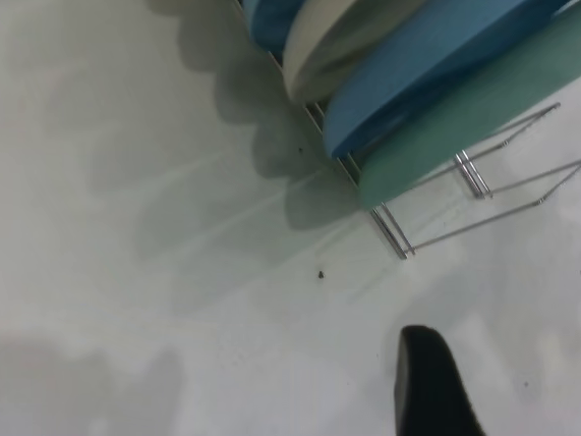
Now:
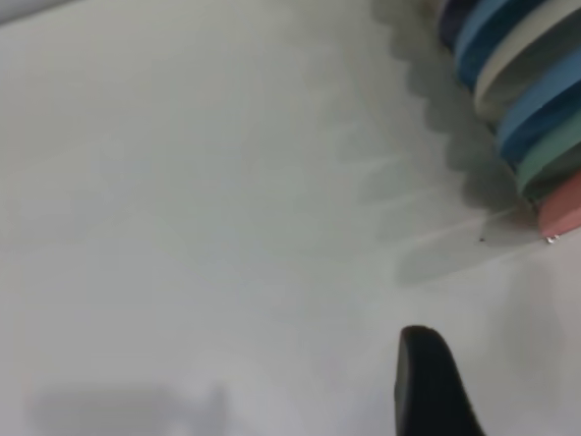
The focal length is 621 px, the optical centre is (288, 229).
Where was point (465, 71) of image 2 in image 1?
[264, 27]
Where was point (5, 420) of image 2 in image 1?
out of view
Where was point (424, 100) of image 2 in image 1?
[207, 69]
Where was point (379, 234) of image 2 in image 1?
[170, 298]
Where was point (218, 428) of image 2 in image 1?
out of view
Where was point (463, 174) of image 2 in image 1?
[280, 177]
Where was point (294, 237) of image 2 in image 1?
[24, 341]
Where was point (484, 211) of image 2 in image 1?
[316, 226]
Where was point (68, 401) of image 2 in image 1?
out of view
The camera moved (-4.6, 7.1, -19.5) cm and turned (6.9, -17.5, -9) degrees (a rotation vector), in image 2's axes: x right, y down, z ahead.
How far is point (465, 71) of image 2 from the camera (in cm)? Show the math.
Same point in image 1: (264, 27)
Lens distortion: small
Corrected for the turn = (264, 27) rotated by (-6.9, 17.5, 9) degrees = (482, 114)
Disparity in y = 114 - 71 = 43 px
Pixels from centre = 114 - 229 = -115 px
Depth = (focal length * move down - pixels from centre * move ahead) / disparity = (621 * 7.1 - (-115) * (-19.5)) / 43 = (4409.1 - 2242.5) / 43 = 2166.6 / 43 = 50.4 cm
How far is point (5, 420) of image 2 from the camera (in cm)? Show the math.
Same point in image 1: out of view, so can't triangulate
Depth by eye ~ 43.3 cm
